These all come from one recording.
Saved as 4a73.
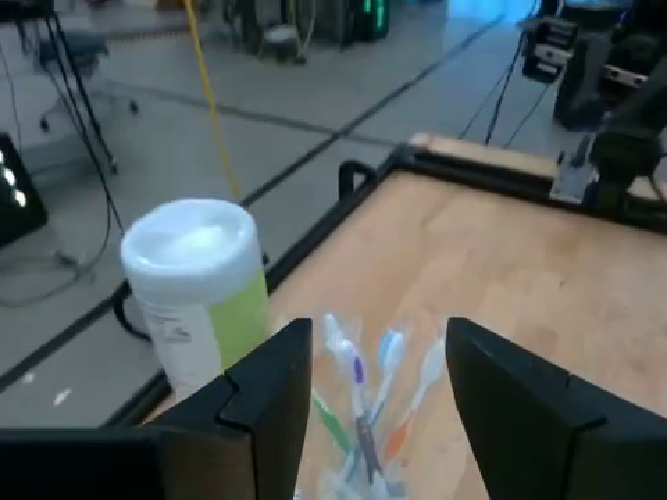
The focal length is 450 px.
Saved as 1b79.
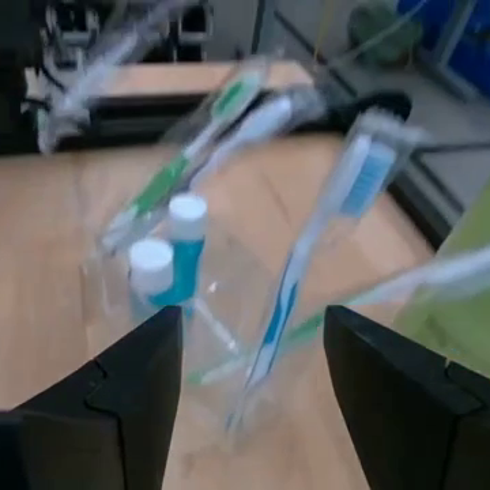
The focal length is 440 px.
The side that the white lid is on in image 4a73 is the left.
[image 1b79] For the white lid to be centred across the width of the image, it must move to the right.
